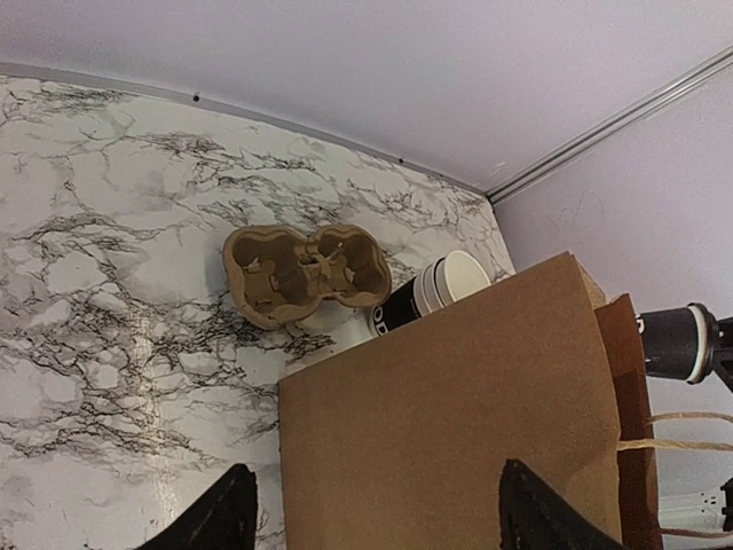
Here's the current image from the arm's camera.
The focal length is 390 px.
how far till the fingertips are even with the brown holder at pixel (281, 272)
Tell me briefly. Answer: Around 324 millimetres forward.
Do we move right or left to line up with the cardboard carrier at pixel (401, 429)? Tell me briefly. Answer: Pretty sure it's right.
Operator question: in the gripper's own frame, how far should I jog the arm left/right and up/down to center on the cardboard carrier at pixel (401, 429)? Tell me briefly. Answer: It's 16 millimetres to the right and 94 millimetres down.
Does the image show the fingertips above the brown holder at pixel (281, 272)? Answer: No.
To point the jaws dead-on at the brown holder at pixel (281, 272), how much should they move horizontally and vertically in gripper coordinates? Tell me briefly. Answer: Go 104 millimetres to the left and 78 millimetres down.
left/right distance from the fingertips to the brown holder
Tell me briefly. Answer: 104 millimetres to the left, more or less.
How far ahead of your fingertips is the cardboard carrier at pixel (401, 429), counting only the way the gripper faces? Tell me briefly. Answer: Around 111 millimetres forward.
